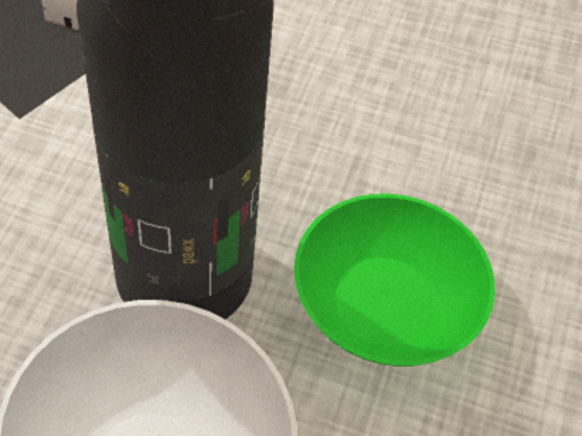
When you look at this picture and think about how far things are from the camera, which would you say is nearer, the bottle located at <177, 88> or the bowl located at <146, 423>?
the bottle
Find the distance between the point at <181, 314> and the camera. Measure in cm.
55.2 cm
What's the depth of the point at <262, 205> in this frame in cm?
65.7 cm
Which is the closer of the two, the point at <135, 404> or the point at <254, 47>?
the point at <254, 47>
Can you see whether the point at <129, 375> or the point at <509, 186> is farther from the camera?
the point at <509, 186>
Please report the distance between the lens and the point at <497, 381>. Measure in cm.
59.9 cm
